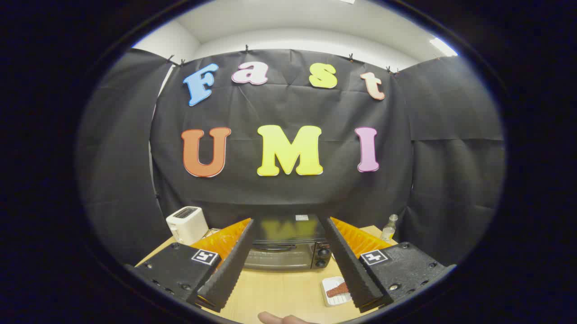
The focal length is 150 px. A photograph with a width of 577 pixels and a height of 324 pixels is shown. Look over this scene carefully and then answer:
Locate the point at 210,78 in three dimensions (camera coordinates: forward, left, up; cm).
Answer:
(70.6, 56.7, 67.7)

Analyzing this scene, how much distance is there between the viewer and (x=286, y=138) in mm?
786

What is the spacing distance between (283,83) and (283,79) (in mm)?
40

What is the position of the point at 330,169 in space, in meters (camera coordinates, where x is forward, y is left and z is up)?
(0.789, -0.208, -0.037)

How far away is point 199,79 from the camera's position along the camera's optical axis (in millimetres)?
694

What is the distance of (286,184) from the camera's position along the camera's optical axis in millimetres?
764

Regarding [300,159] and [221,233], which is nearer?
[221,233]

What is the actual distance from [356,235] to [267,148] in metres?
0.717

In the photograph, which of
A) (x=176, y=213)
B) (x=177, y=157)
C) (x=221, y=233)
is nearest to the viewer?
(x=221, y=233)

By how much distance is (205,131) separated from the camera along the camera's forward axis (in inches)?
28.37

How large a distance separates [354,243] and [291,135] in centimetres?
74.8

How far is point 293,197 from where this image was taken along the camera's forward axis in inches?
29.86

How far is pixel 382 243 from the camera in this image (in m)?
0.079

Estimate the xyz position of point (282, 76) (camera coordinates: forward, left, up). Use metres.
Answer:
(0.775, 0.063, 0.649)

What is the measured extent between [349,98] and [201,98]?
0.976 metres

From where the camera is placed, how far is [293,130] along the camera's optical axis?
31.27 inches

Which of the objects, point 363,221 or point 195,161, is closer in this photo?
point 195,161

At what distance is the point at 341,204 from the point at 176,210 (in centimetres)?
104.2

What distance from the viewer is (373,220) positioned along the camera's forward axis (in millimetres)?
792

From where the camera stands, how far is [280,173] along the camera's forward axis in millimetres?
768

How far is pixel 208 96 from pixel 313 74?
2.320ft

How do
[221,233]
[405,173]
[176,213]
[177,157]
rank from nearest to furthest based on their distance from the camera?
[221,233]
[176,213]
[177,157]
[405,173]
